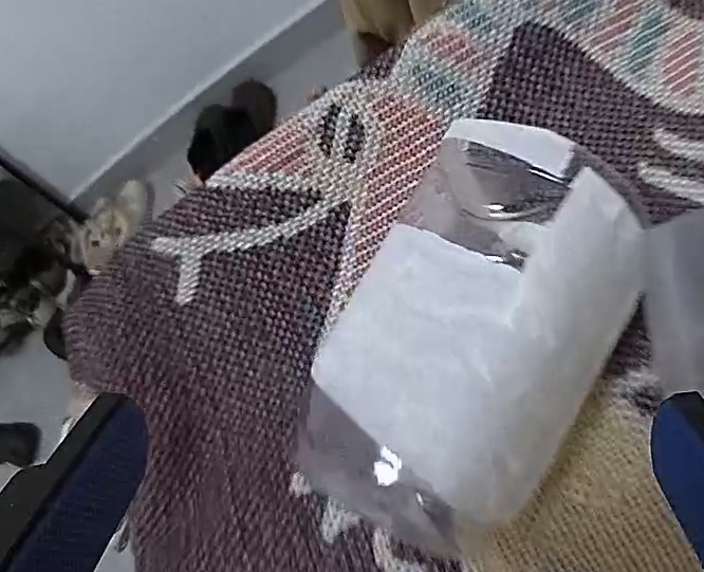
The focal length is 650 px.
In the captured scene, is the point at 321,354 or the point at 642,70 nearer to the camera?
the point at 321,354

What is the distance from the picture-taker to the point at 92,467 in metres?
0.095

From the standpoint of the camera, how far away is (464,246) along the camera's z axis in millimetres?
155

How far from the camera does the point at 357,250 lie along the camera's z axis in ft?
0.791

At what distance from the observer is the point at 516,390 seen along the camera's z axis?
0.143 meters

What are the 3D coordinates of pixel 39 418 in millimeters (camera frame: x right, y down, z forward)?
(-805, 356, 1527)

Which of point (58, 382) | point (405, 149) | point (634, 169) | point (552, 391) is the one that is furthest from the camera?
point (58, 382)

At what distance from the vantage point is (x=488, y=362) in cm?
14.3

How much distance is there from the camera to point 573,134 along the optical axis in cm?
22.1

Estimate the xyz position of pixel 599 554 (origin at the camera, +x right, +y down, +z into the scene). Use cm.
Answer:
(6.7, 7.7, 16.3)

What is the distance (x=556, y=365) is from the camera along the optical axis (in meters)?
0.146

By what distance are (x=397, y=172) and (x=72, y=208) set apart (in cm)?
163.0

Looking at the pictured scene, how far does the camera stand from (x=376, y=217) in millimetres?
239

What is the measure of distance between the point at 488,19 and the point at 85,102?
1.509 meters

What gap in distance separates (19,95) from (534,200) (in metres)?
1.588

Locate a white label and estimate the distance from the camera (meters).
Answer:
(475, 335), 0.145 meters

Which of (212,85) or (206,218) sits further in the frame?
(212,85)

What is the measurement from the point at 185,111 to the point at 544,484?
62.97 inches
